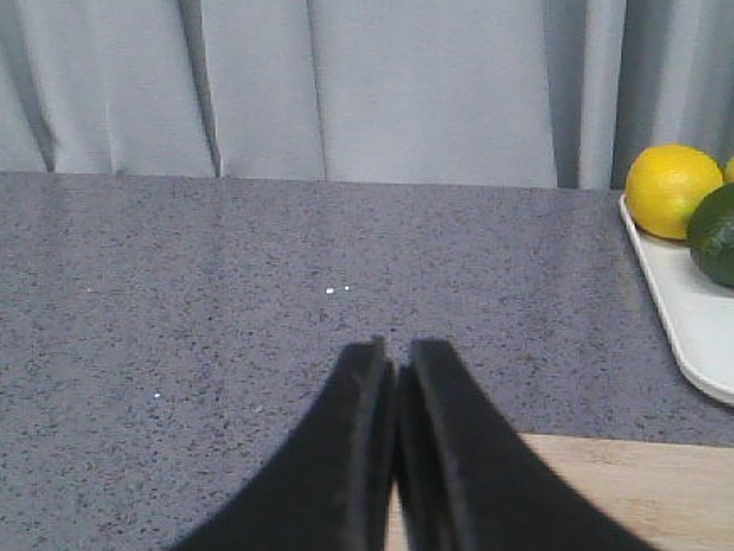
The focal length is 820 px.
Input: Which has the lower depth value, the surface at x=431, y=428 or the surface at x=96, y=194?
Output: surface at x=431, y=428
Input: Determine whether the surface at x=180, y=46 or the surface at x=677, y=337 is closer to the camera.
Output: surface at x=677, y=337
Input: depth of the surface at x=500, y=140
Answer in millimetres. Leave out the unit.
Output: 661
